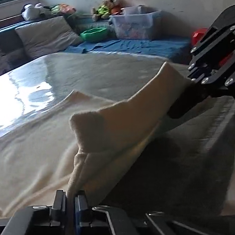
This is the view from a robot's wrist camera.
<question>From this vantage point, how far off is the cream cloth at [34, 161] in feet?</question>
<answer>1.1</answer>
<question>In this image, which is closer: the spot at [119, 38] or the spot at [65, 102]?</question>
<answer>spot at [65, 102]</answer>
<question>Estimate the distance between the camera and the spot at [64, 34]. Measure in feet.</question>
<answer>8.1</answer>
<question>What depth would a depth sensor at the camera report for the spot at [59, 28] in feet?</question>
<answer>8.1</answer>
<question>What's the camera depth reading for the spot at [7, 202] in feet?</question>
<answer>0.8</answer>
